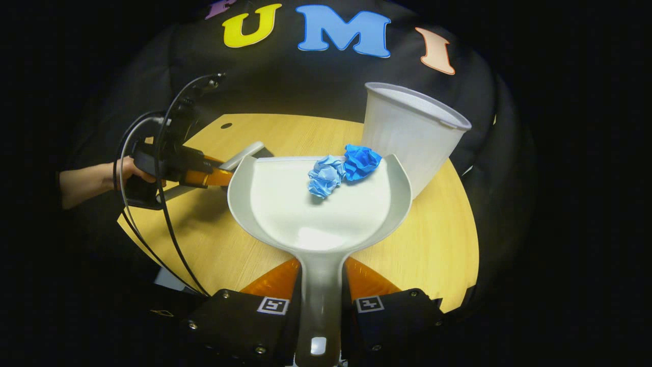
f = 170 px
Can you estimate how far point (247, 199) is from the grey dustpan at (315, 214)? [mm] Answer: 80 mm
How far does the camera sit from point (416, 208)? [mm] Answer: 309 mm
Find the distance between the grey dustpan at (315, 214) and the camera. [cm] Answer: 17.1 cm
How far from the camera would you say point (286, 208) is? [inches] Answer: 6.9 in
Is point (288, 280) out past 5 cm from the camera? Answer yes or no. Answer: yes
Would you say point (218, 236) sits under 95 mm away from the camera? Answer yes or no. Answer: no
